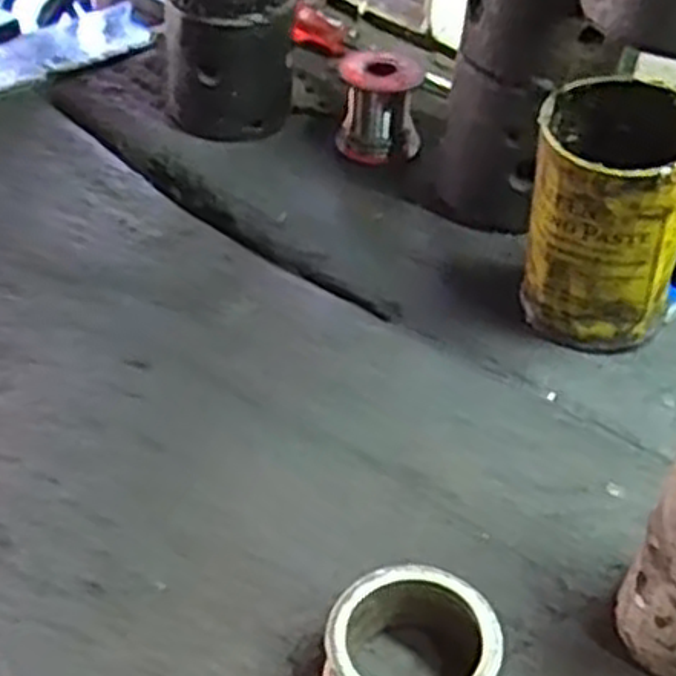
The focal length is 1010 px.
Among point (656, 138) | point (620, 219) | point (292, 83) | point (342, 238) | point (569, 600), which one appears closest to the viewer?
point (569, 600)

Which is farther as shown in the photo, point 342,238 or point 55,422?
point 342,238

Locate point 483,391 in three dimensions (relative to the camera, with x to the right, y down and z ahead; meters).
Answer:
(0.072, 0.027, 0.494)

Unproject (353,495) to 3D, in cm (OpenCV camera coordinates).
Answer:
(0.7, 7.0, 44.4)

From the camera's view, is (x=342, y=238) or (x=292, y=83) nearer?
(x=342, y=238)

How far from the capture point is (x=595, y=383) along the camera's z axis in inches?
19.67

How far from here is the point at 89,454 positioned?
453mm

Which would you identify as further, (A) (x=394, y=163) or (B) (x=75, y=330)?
(A) (x=394, y=163)

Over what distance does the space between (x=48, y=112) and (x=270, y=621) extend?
0.391m

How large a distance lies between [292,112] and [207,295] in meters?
0.200

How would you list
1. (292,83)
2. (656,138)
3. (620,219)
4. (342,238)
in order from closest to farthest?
1. (620,219)
2. (656,138)
3. (342,238)
4. (292,83)

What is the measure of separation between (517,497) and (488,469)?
19 mm

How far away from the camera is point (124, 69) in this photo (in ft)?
2.327

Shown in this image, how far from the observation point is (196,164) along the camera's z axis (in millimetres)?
642

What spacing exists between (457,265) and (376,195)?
8.2cm

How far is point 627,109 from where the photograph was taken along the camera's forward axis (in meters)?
0.487

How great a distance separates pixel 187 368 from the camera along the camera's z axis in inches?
19.89

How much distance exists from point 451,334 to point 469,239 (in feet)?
0.266

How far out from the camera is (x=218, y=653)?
38.3 centimetres

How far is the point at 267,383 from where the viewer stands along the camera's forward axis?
0.497 m

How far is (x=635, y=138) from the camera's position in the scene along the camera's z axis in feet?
1.623

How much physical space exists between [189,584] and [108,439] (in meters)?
0.089

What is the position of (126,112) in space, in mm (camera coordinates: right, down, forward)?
(-138, -148, 667)
